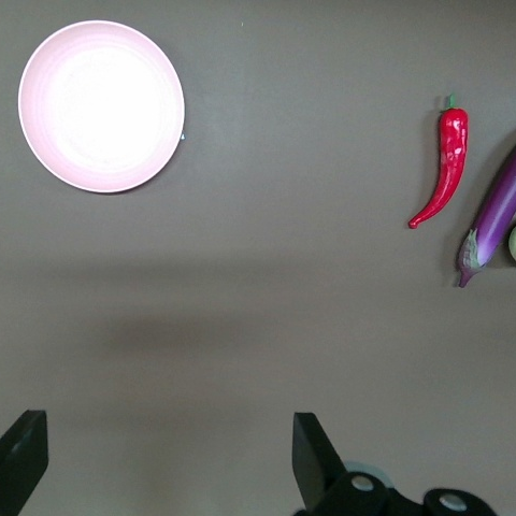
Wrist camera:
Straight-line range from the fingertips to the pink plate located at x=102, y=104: 45 cm.
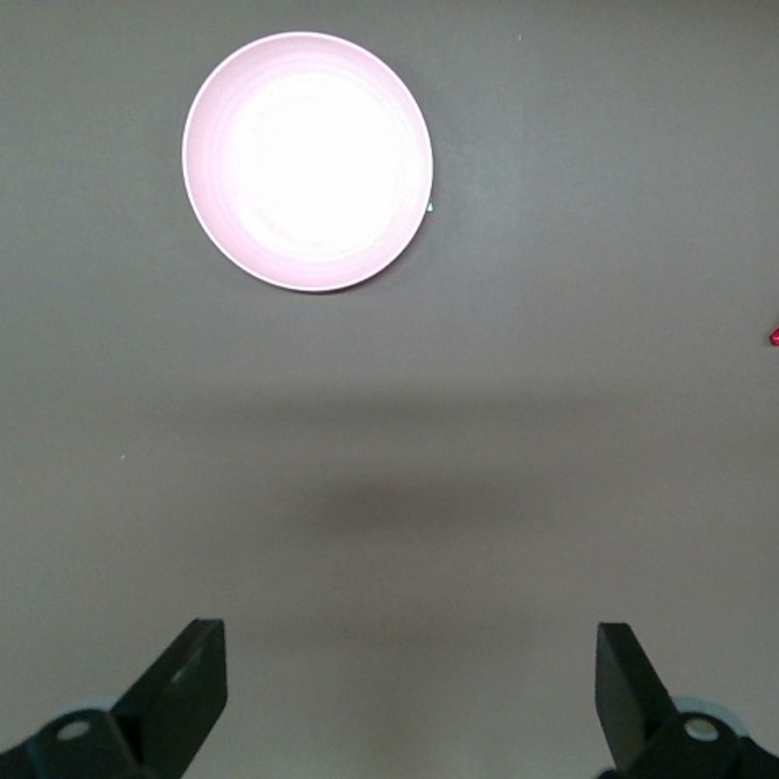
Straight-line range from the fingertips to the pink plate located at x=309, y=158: 45 cm.
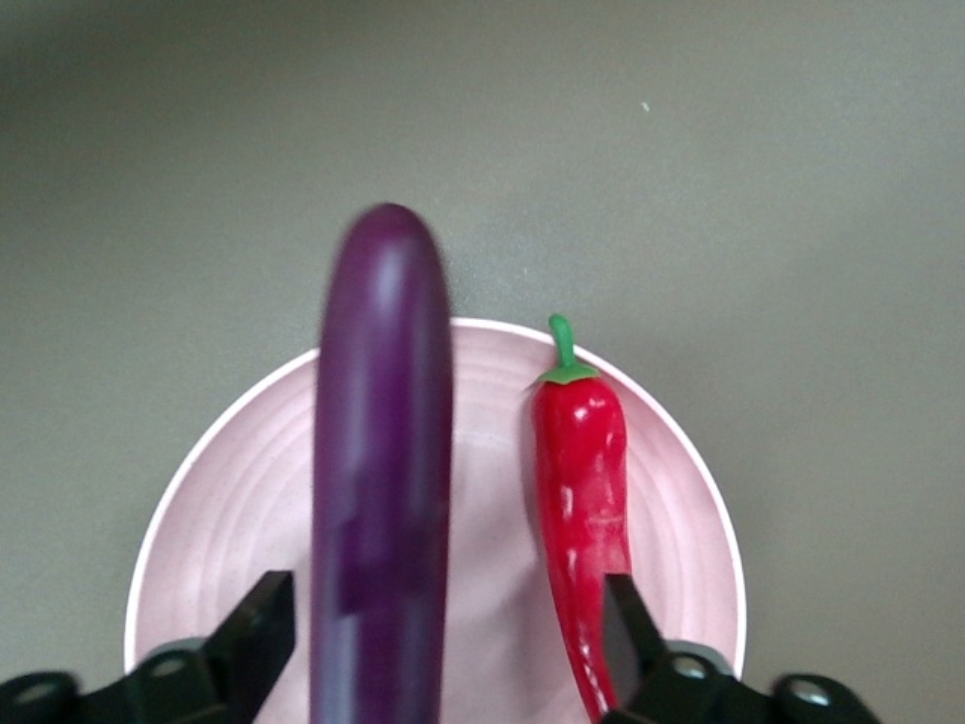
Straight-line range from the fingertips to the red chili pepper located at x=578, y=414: 7 cm.
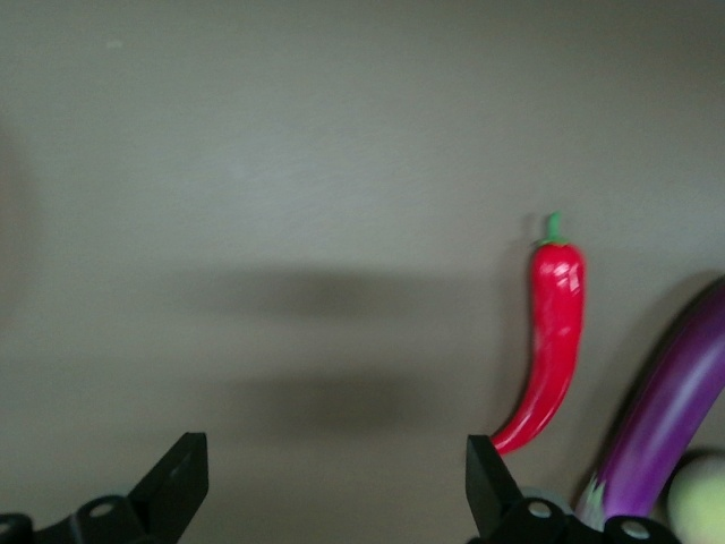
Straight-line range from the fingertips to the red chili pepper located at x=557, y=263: 18 cm.
